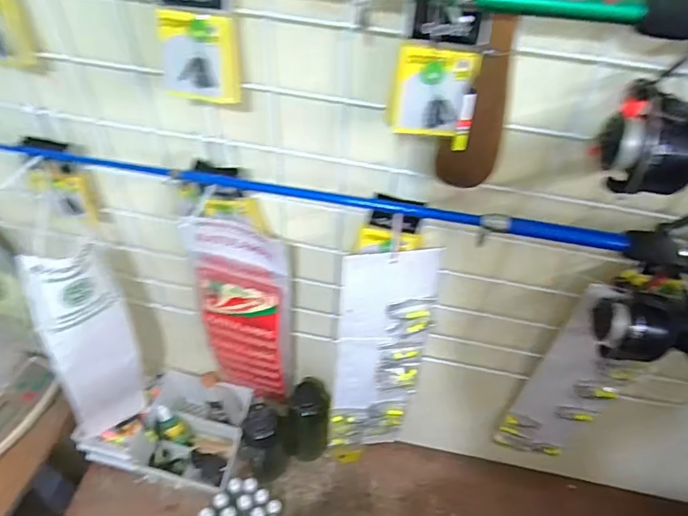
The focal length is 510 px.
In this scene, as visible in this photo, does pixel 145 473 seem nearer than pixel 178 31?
No

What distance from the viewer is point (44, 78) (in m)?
0.452

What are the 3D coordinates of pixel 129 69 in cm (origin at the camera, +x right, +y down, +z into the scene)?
(-17.9, -15.7, 42.8)

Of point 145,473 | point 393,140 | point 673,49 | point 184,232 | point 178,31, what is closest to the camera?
point 673,49

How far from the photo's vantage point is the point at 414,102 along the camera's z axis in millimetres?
362

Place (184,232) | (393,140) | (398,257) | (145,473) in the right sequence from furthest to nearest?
(145,473) > (184,232) > (398,257) > (393,140)

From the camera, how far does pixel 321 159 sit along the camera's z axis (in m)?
0.461

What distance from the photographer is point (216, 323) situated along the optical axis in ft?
2.048

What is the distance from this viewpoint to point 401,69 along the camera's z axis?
354mm

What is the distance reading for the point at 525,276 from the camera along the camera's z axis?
19.97 inches

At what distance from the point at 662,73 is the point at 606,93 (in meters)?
0.035

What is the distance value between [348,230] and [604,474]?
630mm

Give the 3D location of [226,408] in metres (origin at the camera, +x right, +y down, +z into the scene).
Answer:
(-0.187, 0.240, 0.804)

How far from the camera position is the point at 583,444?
2.603 ft

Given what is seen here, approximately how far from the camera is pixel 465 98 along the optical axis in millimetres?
357

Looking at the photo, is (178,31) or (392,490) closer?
(178,31)

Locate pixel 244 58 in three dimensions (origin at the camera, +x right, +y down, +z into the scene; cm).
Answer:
(-7.7, -15.5, 39.9)

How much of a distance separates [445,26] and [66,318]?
18.44 inches

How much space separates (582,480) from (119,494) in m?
0.731

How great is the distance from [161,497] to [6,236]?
0.456 meters

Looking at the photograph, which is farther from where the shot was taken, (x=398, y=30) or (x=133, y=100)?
(x=133, y=100)

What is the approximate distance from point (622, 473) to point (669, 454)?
0.248 feet

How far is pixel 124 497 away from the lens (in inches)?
29.78
